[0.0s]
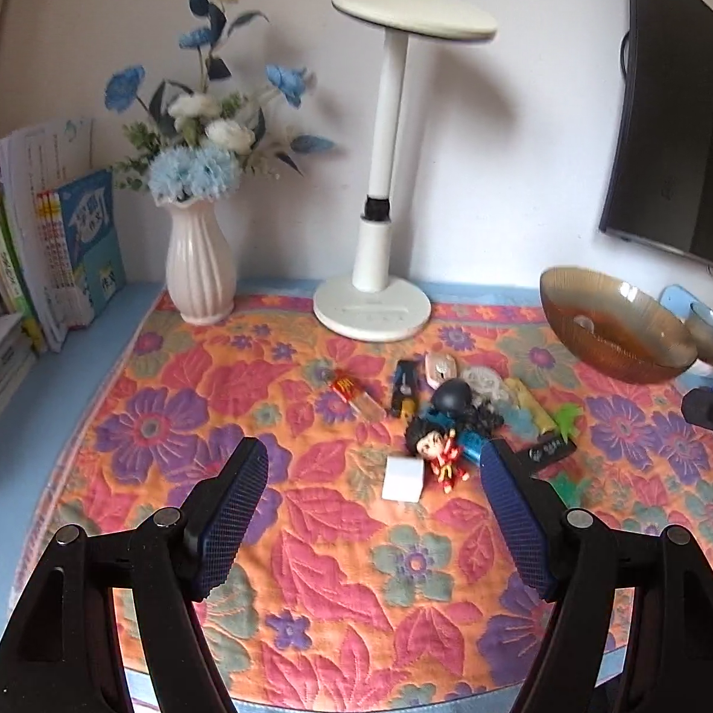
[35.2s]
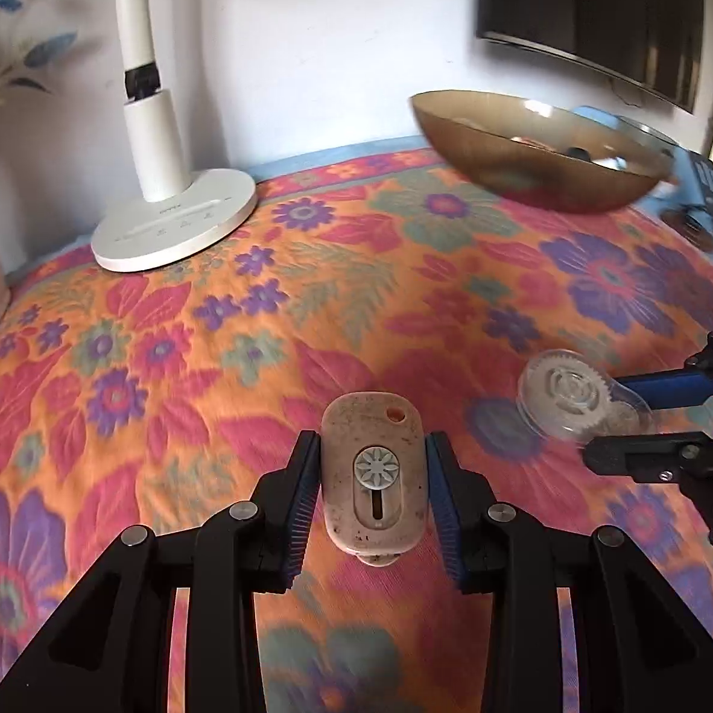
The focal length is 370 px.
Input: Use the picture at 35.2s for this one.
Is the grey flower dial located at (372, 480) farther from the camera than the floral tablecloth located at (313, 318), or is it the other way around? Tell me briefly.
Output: The floral tablecloth is deeper.
